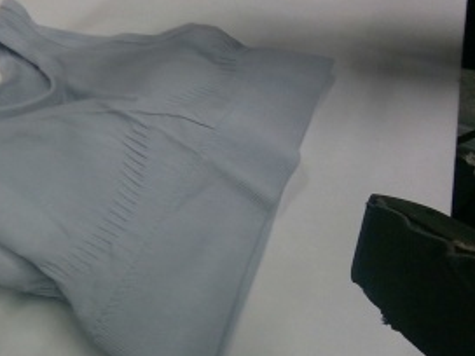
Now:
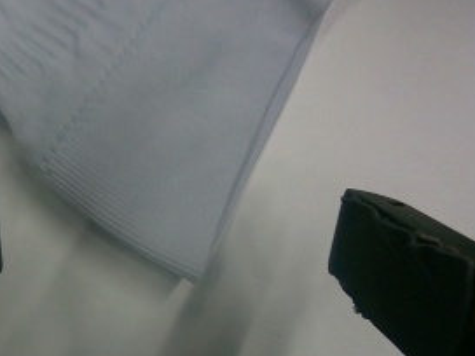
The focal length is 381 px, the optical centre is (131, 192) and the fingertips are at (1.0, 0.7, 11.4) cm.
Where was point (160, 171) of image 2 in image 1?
[170, 328]
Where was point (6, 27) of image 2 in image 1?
[69, 245]
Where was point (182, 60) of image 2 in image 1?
[179, 250]
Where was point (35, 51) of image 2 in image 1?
[87, 257]
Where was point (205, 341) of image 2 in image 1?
out of view
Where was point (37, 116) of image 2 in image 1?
[89, 299]
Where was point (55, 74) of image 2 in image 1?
[98, 271]
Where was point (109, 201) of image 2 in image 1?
[136, 353]
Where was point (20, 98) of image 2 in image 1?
[78, 289]
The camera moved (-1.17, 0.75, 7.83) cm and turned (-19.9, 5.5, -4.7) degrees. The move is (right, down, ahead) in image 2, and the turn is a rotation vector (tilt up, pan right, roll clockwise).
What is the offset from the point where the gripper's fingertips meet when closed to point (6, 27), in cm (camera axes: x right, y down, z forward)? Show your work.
Same point in image 1: (69, 245)
Lens distortion: small
Corrected for the turn = (69, 245) rotated by (19.9, -5.5, 4.7) degrees = (30, 104)
Parallax in y = 104 - 27 = 77 px
Pixels from centre = 104 - 192 = -88 px
Depth = (focal length * move down - pixels from centre * move ahead) / parallax = (381 * 0.75 - (-88) * 7.83) / 77 = (285.75 - (-689.04)) / 77 = 974.79 / 77 = 12.7 cm
Right of the camera = (x - centre x) * depth / focal length = (6 - 131) * 12.7 / 381 = -4.2 cm
Down from the camera = (y - centre y) * depth / focal length = (27 - 192) * 12.7 / 381 = -5.5 cm
Offset = (right, down, depth) - fingertips = (-4.2, -5.5, 12.7) - (1.0, 0.7, 11.4) = (-5.2, -6.2, 1.3) cm
Would the fingertips close on that exact spot? no
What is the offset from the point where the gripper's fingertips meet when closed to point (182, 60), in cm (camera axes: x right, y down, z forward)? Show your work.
Same point in image 1: (179, 250)
Lens distortion: small
Corrected for the turn = (179, 250) rotated by (19.9, -5.5, 4.7) degrees = (143, 119)
Parallax in y = 119 - 60 = 59 px
Pixels from centre = 119 - 192 = -73 px
Depth = (focal length * move down - pixels from centre * move ahead) / parallax = (381 * 0.75 - (-73) * 7.83) / 59 = (285.75 - (-571.59)) / 59 = 857.34 / 59 = 14.5 cm
Right of the camera = (x - centre x) * depth / focal length = (182 - 131) * 14.5 / 381 = 1.9 cm
Down from the camera = (y - centre y) * depth / focal length = (60 - 192) * 14.5 / 381 = -5.0 cm
Offset = (right, down, depth) - fingertips = (1.9, -5.0, 14.5) - (1.0, 0.7, 11.4) = (0.9, -5.7, 3.1) cm
Would the fingertips close on that exact spot? no
